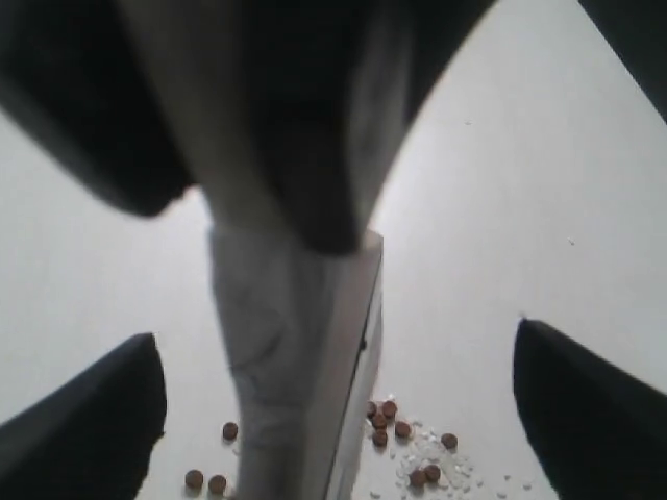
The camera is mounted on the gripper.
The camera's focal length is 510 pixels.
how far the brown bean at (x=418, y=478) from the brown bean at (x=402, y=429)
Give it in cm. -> 2.2 cm
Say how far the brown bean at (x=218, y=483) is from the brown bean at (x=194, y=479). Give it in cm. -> 1.0 cm
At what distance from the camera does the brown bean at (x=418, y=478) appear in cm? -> 23.9 cm
